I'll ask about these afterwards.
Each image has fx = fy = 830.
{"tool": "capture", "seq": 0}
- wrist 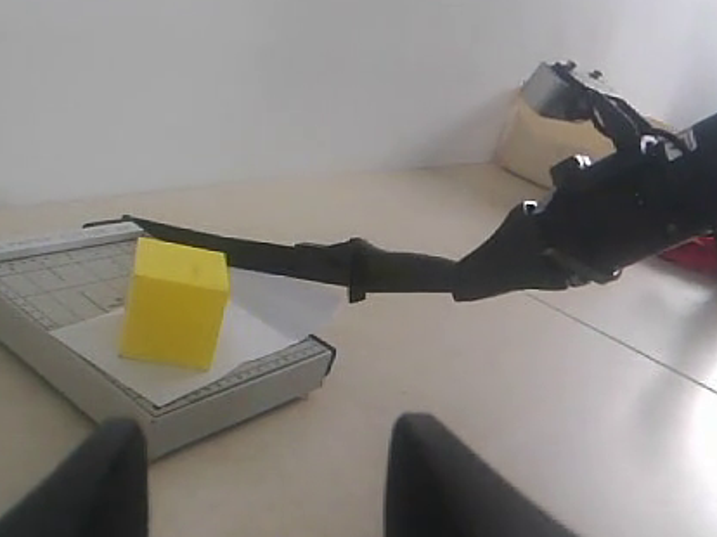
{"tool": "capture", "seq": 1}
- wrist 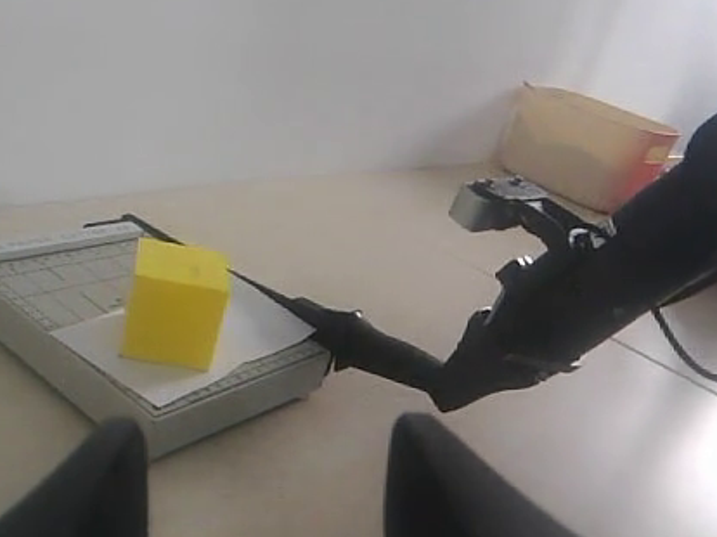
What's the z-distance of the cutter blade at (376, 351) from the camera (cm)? Around 59.1 cm.
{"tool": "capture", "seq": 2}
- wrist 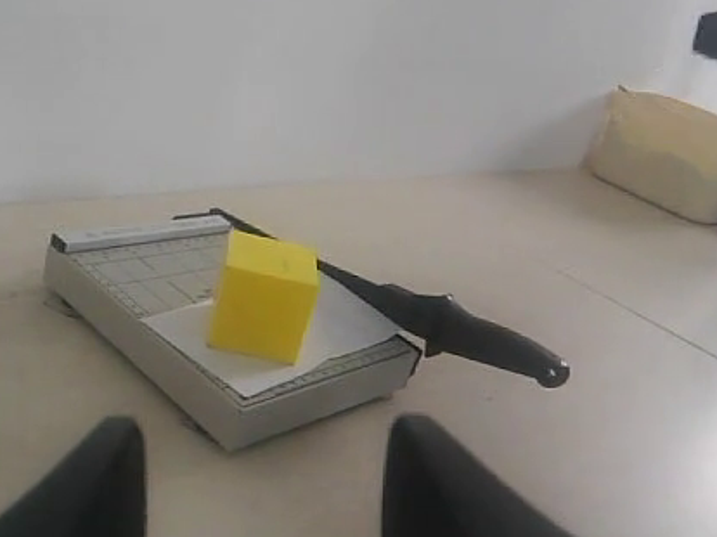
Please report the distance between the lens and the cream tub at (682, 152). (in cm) Around 129.5 cm.
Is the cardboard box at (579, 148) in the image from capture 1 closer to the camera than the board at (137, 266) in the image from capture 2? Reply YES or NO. NO.
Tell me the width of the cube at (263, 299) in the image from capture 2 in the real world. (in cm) Around 6.4 cm.
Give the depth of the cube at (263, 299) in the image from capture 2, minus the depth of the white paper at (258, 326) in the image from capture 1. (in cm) -9.5 cm.
